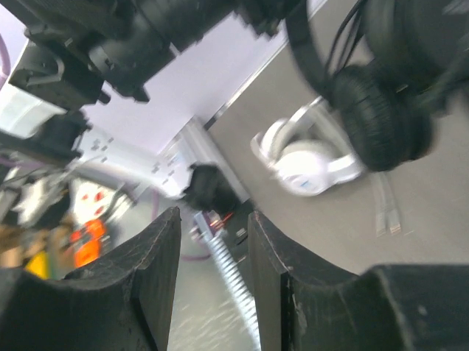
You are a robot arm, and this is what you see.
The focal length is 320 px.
Suppose the lens faces north horizontally: is the ear cup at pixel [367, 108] more to the east or west of the image centre?
east

Which direction, right or left, would you tug the ear cup to get it farther from the middle of the image?
right

If the black headphones must end up exactly halfway across the photo, which way does it travel, right or left?
left

